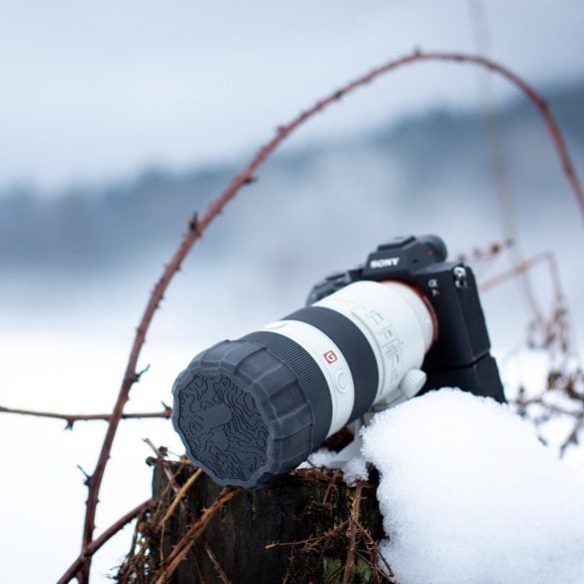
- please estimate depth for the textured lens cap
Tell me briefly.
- Close to 31.7 inches.
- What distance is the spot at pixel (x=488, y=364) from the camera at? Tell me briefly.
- Approximately 41.5 inches.
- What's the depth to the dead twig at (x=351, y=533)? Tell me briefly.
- It's about 32.2 inches away.
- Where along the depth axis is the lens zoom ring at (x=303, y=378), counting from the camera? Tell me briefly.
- Its depth is about 32.3 inches.
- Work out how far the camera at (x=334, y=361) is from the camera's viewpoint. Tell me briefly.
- Roughly 33.9 inches.
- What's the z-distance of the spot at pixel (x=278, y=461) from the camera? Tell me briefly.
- 31.4 inches or so.
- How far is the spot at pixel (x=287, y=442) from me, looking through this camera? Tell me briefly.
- About 31.3 inches.
